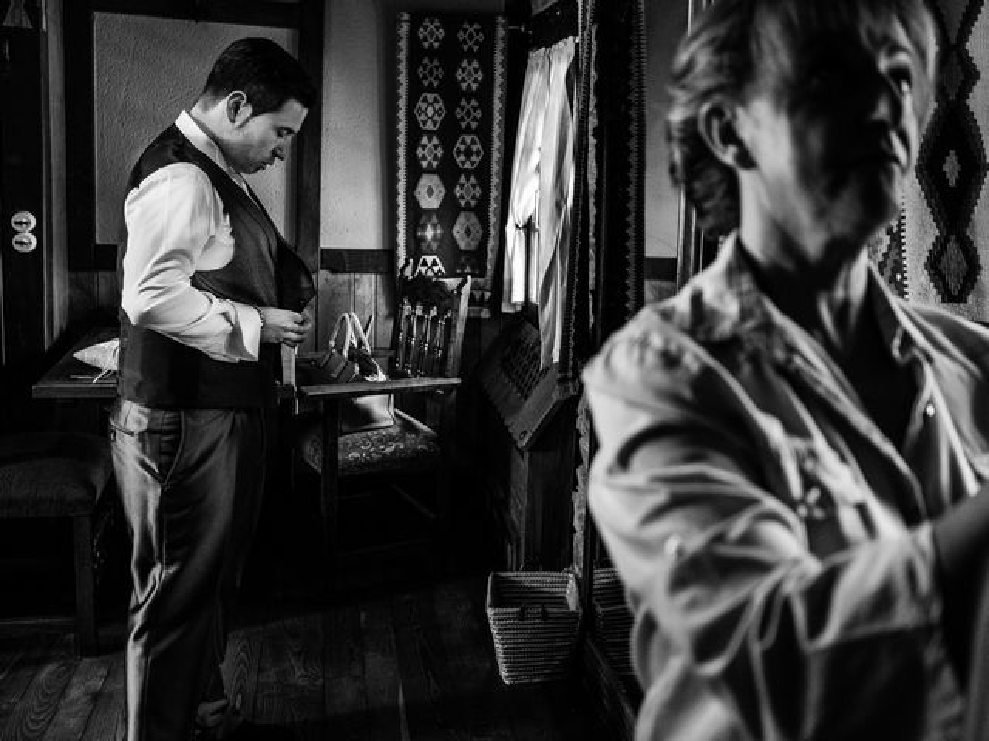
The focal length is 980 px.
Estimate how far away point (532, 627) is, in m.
2.930
